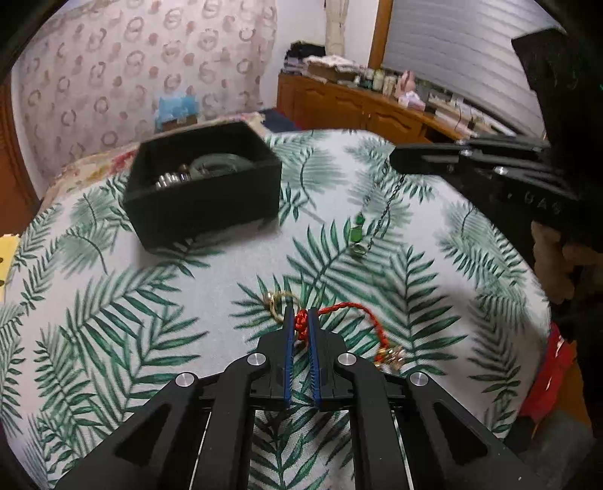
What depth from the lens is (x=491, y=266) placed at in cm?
20.7

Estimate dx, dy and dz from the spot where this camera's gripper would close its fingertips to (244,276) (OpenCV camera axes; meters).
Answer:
(-0.041, -0.020, 0.035)

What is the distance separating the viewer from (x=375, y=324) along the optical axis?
0.491ft

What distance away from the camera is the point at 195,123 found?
1.498 m

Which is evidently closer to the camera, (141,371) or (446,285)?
(141,371)

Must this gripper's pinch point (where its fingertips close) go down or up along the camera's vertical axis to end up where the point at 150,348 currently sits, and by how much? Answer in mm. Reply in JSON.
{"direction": "down", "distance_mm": 25}

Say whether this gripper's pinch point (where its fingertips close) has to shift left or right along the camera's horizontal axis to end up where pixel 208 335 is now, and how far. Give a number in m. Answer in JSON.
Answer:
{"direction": "left", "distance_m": 0.058}

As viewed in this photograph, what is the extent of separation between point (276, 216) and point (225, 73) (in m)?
2.059

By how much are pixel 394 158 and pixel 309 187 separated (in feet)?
0.430

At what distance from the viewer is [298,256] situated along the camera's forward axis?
18.3cm

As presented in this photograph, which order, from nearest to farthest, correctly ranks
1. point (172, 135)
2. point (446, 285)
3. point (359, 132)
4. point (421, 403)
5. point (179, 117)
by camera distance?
point (421, 403), point (446, 285), point (172, 135), point (359, 132), point (179, 117)

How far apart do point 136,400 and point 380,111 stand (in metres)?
1.565

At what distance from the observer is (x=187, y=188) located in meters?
0.147

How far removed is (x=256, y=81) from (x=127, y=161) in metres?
1.477

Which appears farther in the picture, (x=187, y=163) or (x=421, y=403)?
(x=187, y=163)

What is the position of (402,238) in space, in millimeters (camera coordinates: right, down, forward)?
(100, -17, 213)

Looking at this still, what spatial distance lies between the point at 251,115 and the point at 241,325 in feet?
4.814

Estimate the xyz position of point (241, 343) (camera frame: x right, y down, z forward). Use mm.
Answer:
(-37, 54, 133)

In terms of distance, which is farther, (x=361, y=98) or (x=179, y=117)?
(x=179, y=117)

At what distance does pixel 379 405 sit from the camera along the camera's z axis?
0.056 metres

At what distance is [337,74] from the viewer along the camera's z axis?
1283 millimetres

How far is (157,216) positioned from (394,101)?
5.040ft

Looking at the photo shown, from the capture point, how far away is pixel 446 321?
157 millimetres

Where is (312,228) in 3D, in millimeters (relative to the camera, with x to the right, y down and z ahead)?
(10, -24, 206)

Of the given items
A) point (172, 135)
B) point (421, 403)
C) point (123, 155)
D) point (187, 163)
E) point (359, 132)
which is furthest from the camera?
point (123, 155)

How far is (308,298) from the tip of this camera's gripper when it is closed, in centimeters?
3.1

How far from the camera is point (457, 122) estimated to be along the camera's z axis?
3.493ft
